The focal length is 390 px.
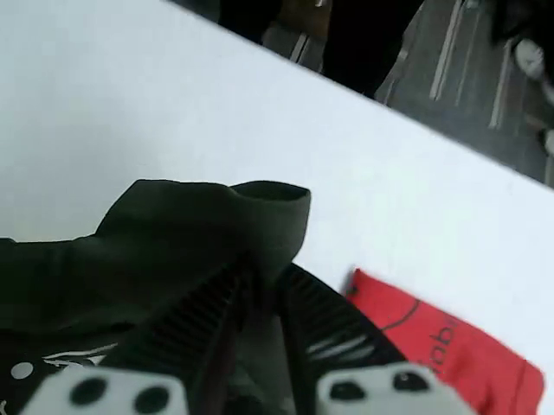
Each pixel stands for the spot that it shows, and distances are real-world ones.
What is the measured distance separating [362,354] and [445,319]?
0.788 ft

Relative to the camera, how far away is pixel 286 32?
3.740 feet

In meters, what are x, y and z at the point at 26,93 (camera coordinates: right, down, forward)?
(-0.197, -0.086, 0.296)

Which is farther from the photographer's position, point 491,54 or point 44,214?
point 491,54

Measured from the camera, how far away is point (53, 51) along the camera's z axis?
30.8cm

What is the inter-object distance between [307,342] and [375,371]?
1.8 centimetres

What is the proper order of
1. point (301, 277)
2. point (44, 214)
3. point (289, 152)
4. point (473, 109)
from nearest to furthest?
point (301, 277) < point (44, 214) < point (289, 152) < point (473, 109)

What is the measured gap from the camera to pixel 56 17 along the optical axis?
31.6 cm

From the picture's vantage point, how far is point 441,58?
124.0 cm

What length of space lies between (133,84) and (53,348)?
202mm

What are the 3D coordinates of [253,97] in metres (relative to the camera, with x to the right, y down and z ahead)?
(-0.029, -0.095, 0.336)

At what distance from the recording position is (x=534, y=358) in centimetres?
32.8

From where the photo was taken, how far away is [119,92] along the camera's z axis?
12.26 inches

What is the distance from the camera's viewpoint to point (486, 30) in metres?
1.320

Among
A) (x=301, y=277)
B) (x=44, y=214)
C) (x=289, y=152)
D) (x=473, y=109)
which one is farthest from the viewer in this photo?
(x=473, y=109)

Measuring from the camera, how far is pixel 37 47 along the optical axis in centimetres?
30.6

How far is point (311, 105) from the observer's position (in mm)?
346

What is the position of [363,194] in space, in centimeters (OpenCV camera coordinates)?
(6.6, -1.1, 33.4)

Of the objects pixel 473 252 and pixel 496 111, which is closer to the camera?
pixel 473 252

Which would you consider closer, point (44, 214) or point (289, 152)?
point (44, 214)

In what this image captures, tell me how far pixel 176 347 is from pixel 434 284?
0.282m

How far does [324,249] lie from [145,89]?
194 mm

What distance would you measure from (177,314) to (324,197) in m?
0.236
